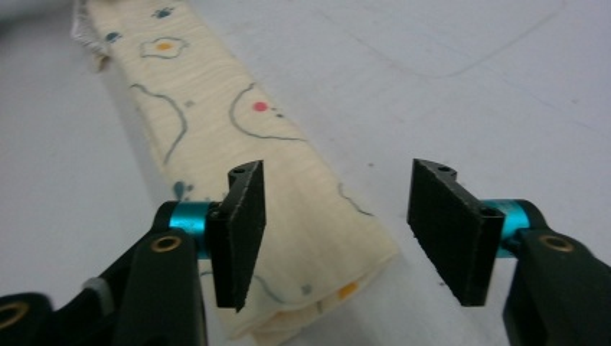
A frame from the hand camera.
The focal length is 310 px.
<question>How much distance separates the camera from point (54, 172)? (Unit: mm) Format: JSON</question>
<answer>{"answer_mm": 192}</answer>
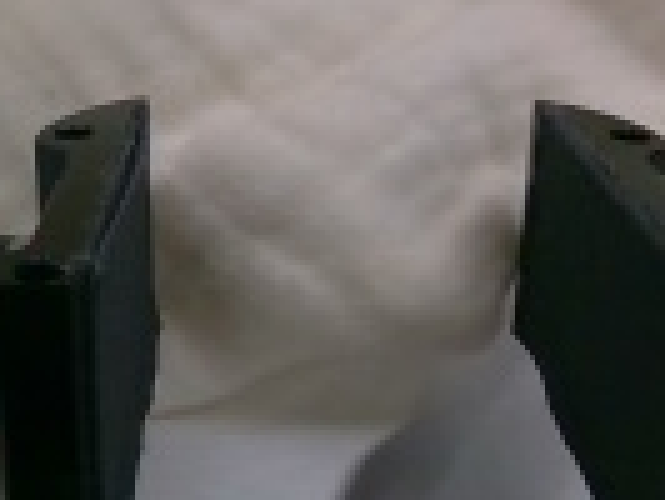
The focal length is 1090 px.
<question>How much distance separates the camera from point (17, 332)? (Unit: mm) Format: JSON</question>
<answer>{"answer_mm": 72}</answer>
